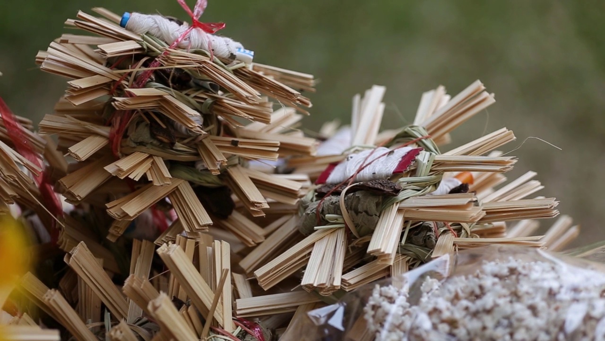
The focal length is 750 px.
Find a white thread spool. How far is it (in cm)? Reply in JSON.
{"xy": [189, 40], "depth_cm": 34.0}
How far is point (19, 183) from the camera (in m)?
0.33
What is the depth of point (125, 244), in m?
0.38
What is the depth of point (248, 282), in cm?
35.5
